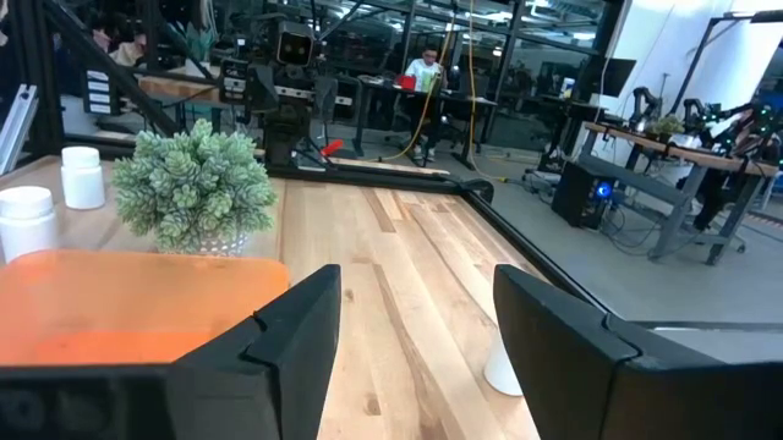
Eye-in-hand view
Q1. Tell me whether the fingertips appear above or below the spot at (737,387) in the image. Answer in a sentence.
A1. In the image, the fingertips are above the spot at (737,387).

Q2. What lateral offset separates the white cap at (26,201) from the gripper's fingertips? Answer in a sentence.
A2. Lining my fingers up with the white cap at (26,201) takes a sideways move of 33.2 cm to the left.

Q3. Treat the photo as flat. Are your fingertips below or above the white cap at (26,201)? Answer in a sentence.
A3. The fingertips appear below the white cap at (26,201) in the photo.

